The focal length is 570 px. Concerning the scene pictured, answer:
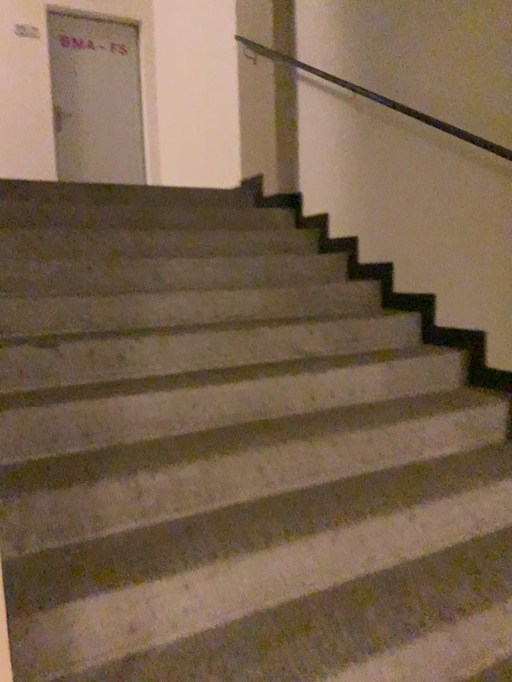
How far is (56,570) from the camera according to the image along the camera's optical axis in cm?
143

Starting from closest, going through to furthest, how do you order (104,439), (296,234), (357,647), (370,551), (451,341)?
1. (357,647)
2. (370,551)
3. (104,439)
4. (451,341)
5. (296,234)

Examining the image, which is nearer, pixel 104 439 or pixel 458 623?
pixel 458 623

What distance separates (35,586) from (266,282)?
1.92m

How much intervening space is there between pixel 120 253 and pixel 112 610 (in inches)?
75.9

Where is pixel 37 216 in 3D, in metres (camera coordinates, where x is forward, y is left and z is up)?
(3.00, 1.14, 0.62)

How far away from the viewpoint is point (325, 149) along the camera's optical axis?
3.54m

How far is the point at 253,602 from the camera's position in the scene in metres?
1.43

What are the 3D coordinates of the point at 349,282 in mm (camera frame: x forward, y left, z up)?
(3055, -507, 274)

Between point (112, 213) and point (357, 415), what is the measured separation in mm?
1910

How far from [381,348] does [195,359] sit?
878 mm

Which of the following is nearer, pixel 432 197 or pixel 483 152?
pixel 483 152

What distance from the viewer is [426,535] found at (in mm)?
1733

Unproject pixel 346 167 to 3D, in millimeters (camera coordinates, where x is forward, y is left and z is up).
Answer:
(3344, -539, 974)

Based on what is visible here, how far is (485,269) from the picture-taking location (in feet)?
8.19

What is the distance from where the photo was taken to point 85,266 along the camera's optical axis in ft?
8.91

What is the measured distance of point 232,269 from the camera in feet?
9.96

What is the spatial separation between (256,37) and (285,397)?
2.78 meters

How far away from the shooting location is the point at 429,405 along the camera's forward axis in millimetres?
2309

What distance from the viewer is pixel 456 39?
8.25 ft

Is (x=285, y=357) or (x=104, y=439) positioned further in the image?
(x=285, y=357)

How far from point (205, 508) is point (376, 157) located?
2.20 m

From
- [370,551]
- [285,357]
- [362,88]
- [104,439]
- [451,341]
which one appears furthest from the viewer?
[362,88]
